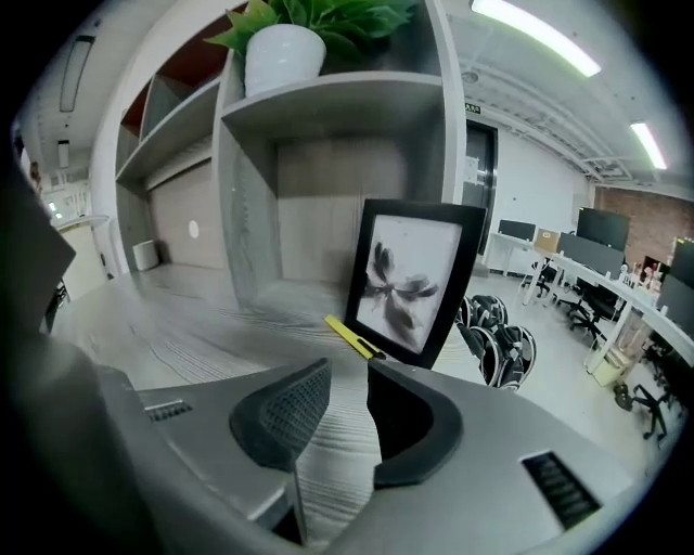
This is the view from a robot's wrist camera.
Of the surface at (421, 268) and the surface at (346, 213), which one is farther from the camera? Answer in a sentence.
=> Measured from the camera, the farther of the surface at (346, 213) and the surface at (421, 268) is the surface at (346, 213).
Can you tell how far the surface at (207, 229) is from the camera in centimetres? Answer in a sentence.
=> From the viewpoint of this photo, the surface at (207, 229) is 33.6cm away.
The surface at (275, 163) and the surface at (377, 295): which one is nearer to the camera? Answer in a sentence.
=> In this photo, of the surface at (275, 163) and the surface at (377, 295), the one closer to the camera is the surface at (377, 295).
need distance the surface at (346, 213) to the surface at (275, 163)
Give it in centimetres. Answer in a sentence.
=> A straight line from the surface at (346, 213) to the surface at (275, 163) would be 16.0cm long.
